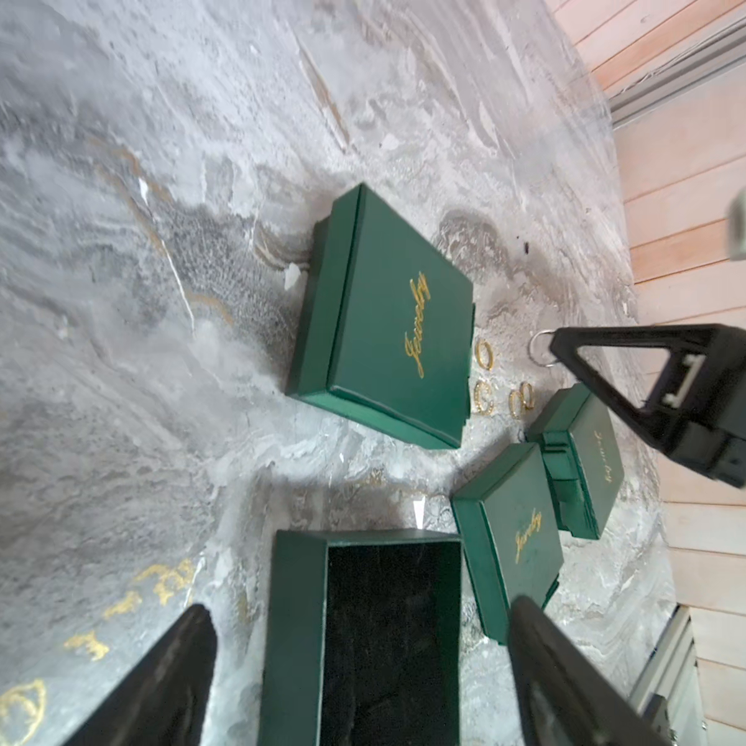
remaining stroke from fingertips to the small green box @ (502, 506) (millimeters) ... 122
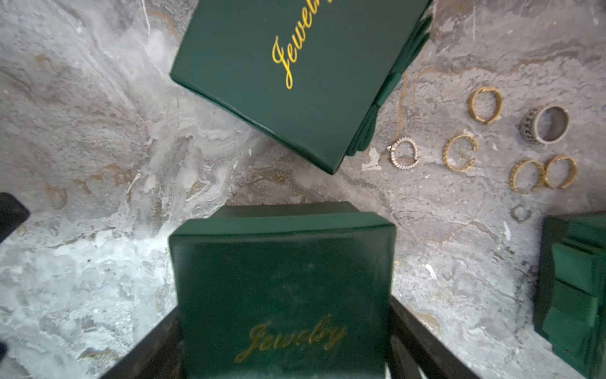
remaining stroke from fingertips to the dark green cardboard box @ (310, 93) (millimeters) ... 38
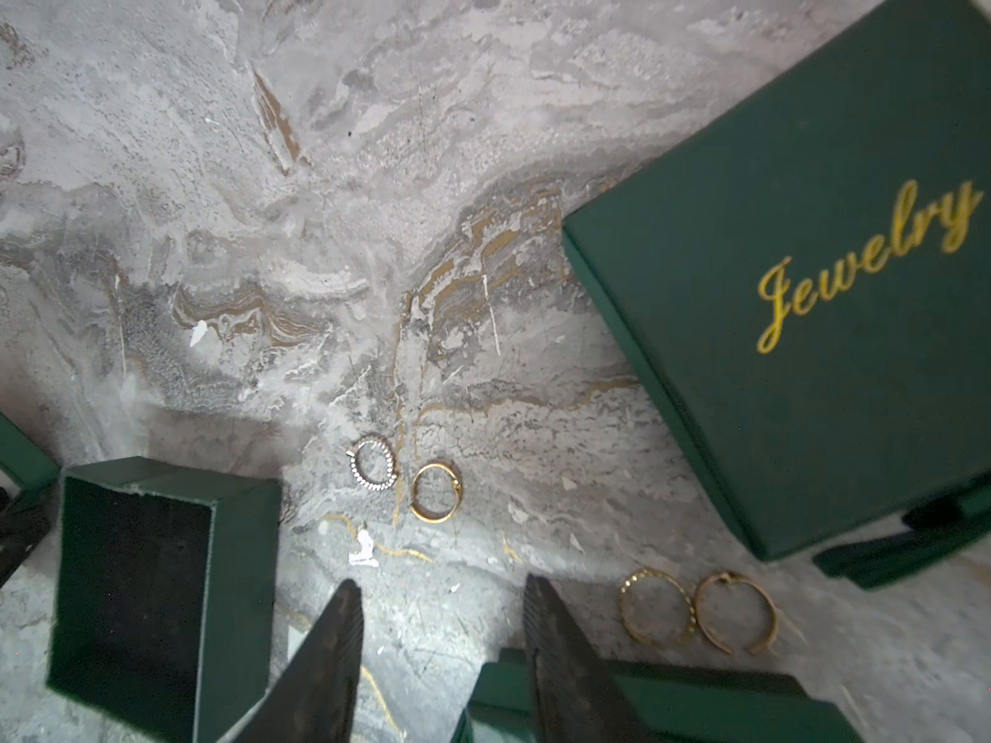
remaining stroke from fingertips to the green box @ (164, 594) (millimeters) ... 49
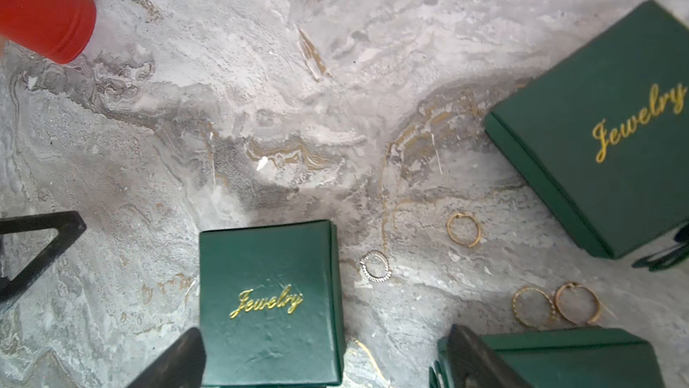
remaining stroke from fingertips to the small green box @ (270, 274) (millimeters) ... 65
